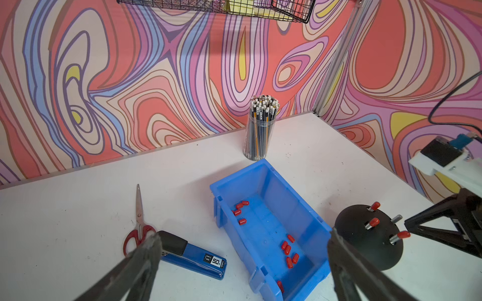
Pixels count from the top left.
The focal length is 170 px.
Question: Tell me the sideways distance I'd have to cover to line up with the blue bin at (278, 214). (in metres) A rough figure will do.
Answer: Right 0.09 metres

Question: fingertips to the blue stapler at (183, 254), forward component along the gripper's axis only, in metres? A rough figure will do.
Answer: 0.13 metres

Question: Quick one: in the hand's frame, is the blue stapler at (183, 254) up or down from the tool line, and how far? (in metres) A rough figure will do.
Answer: Down 0.22 metres

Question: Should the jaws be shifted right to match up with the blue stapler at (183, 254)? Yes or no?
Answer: No

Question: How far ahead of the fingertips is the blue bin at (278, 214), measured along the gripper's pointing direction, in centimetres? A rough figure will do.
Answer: 25 centimetres

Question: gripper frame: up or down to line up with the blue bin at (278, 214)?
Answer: Down

